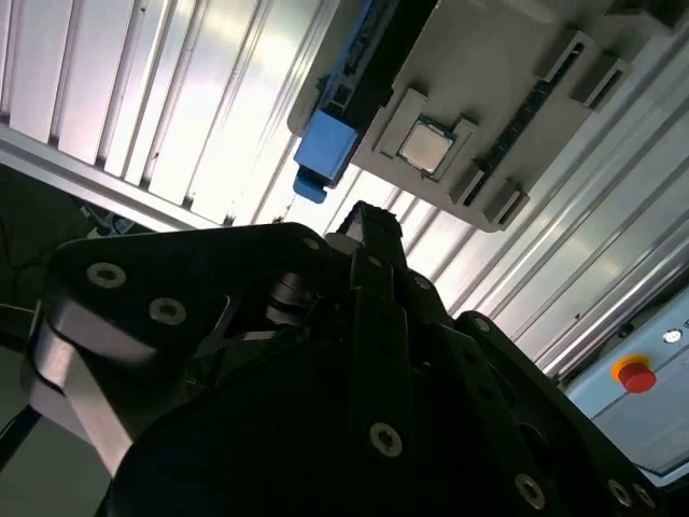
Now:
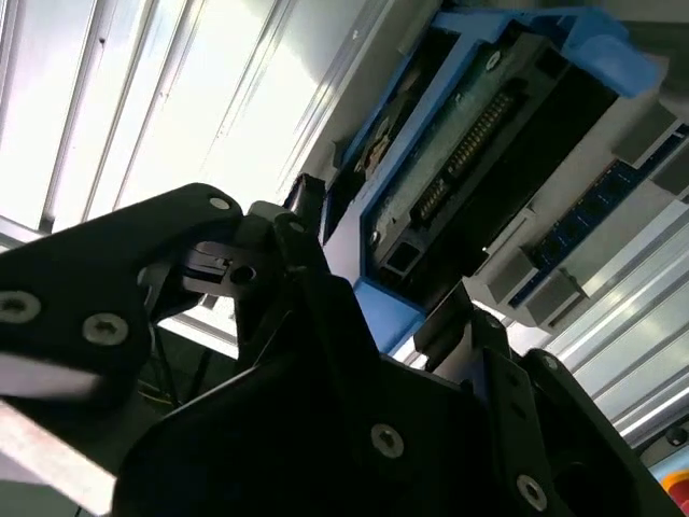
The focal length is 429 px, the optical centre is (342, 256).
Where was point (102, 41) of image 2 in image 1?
[143, 10]
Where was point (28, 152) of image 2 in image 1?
[88, 102]
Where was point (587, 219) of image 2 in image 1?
[517, 127]
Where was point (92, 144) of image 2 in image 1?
[135, 93]
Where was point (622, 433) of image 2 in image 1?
[584, 335]
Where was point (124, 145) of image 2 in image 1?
[159, 92]
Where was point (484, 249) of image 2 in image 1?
[391, 86]
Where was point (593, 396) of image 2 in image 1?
[553, 300]
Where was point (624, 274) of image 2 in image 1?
[563, 182]
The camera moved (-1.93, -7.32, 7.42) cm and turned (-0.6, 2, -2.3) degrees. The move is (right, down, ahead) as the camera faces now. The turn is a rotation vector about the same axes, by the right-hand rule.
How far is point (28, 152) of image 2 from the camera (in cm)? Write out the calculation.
Match in image 1: (88, 102)
Lens distortion: small
With the camera's turn undone = (88, 102) rotated by (0.6, -2, 2.3) degrees = (73, 83)
Disparity in y = 83 - 152 = -69 px
Pixels from centre = 83 - 256 = -173 px
Depth = (focal length * move down - pixels from centre * move ahead) / disparity = (429 * (-7.32) - (-173) * 7.42) / (-69) = (-3140.28 - (-1283.66)) / (-69) = -1856.62 / (-69) = 26.9 cm
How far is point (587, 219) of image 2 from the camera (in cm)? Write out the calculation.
Match in image 1: (517, 127)
Lens distortion: small
With the camera's turn undone = (517, 127) rotated by (0.6, -2, 2.3) degrees = (505, 131)
Disparity in y = 131 - 219 = -88 px
Pixels from centre = 131 - 256 = -125 px
Depth = (focal length * move down - pixels from centre * move ahead) / disparity = (429 * (-7.32) - (-125) * 7.42) / (-88) = (-3140.28 - (-927.5)) / (-88) = -2212.78 / (-88) = 25.1 cm
